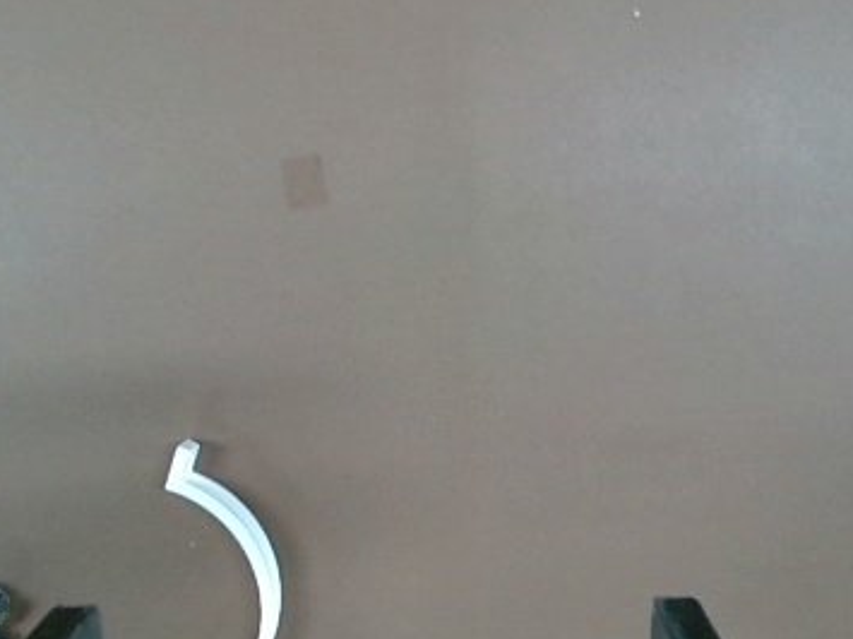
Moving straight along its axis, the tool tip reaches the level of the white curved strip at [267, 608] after 358 mm.
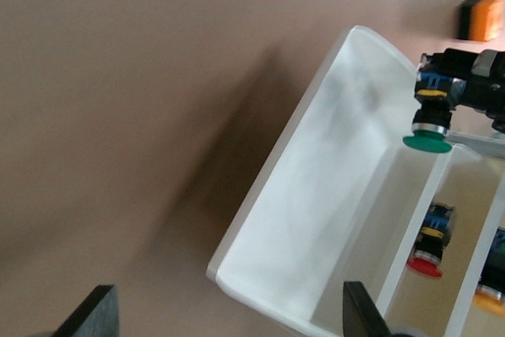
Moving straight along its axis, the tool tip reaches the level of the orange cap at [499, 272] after 201 mm.
